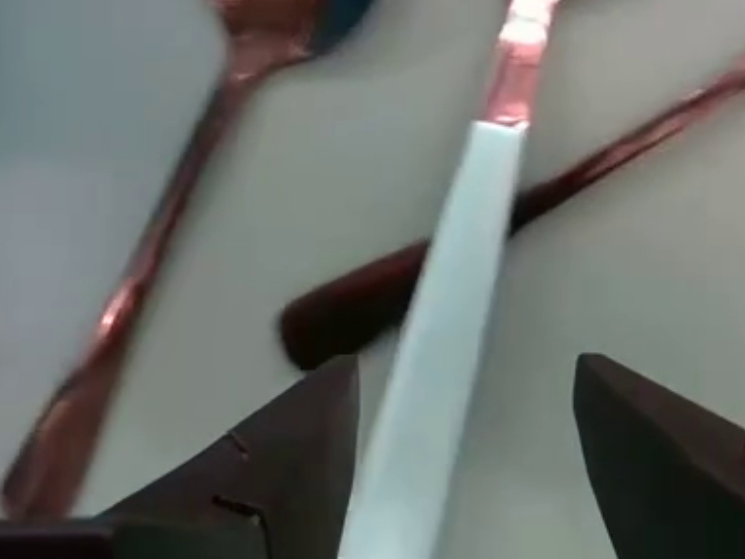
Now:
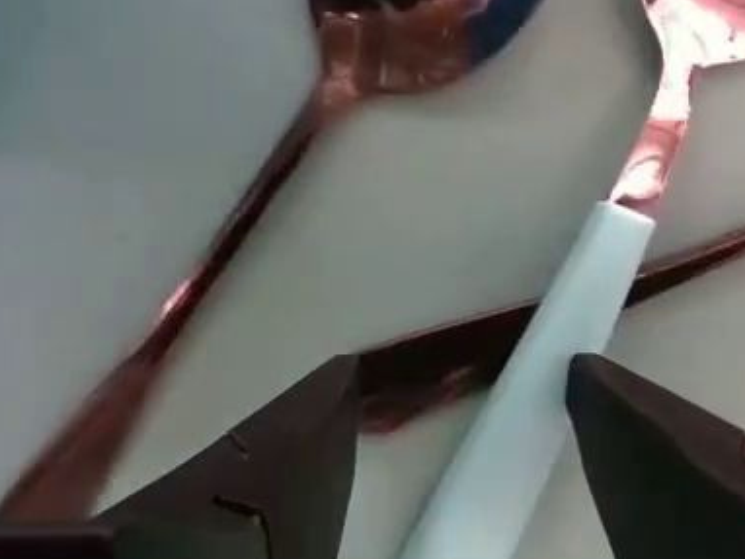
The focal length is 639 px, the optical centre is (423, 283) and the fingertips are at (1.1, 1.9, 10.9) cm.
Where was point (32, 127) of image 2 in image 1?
[9, 138]
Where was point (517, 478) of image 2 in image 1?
[438, 416]
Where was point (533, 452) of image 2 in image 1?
[448, 384]
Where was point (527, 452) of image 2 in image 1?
[442, 386]
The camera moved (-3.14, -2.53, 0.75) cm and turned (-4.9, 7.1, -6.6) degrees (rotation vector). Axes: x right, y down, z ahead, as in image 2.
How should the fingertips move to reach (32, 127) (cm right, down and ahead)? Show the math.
Same point in image 1: (9, 138)
Lens distortion: small
With the camera's turn undone = (9, 138) rotated by (4.9, -7.1, 6.6) degrees = (-102, 4)
Disparity in x = -102 - 32 = -134 px
Pixels from centre = -102 - 423 = -525 px
Depth = (focal length * move right - pixels from centre * move ahead) / disparity = (639 * (-3.14) - (-525) * 0.75) / (-134) = (-2006.46 - (-393.75)) / (-134) = -1612.71 / (-134) = 12.0 cm
Right of the camera = (x - centre x) * depth / focal length = (32 - 423) * 12.0 / 639 = -7.3 cm
Down from the camera = (y - centre y) * depth / focal length = (127 - 283) * 12.0 / 639 = -2.9 cm
From the fingertips = (right, down, depth) - fingertips = (-7.3, -2.9, 12.0) - (1.1, 1.9, 10.9) = (-8.4, -4.8, 1.1) cm
Is that point where the fingertips would close? no
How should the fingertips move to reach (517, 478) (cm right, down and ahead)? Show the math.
Same point in image 1: (438, 416)
Lens distortion: small
With the camera's turn undone = (438, 416) rotated by (4.9, -7.1, 6.6) degrees = (347, 357)
Disparity in x = 347 - 517 = -170 px
Pixels from centre = 347 - 423 = -76 px
Depth = (focal length * move right - pixels from centre * move ahead) / disparity = (639 * (-3.14) - (-76) * 0.75) / (-170) = (-2006.46 - (-57)) / (-170) = -1949.46 / (-170) = 11.5 cm
Right of the camera = (x - centre x) * depth / focal length = (517 - 423) * 11.5 / 639 = 1.7 cm
Down from the camera = (y - centre y) * depth / focal length = (478 - 283) * 11.5 / 639 = 3.5 cm
From the fingertips = (right, down, depth) - fingertips = (1.7, 3.5, 11.5) - (1.1, 1.9, 10.9) = (0.6, 1.6, 0.6) cm
Is that point where the fingertips would close? maybe
